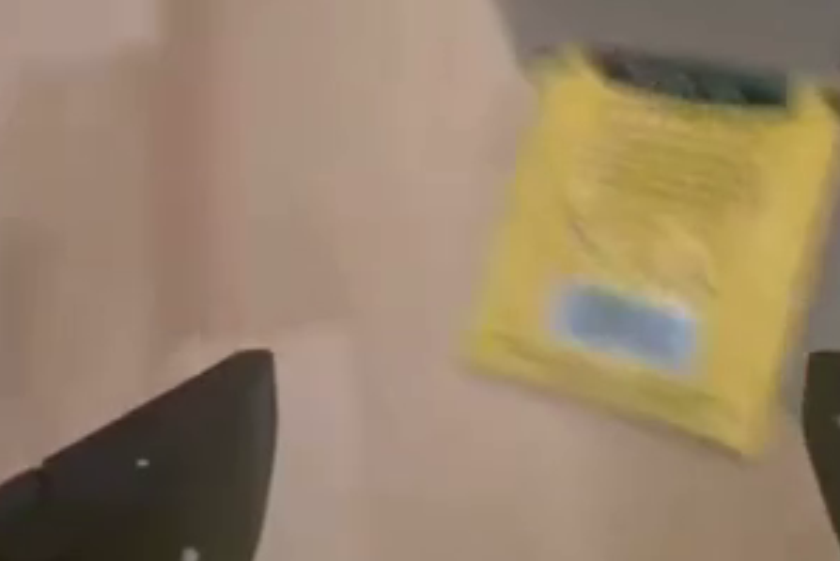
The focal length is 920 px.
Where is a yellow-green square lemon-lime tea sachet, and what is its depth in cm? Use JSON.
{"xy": [661, 232], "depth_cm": 18.7}
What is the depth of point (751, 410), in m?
0.18
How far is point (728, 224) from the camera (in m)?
0.18
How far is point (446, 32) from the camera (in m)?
0.22
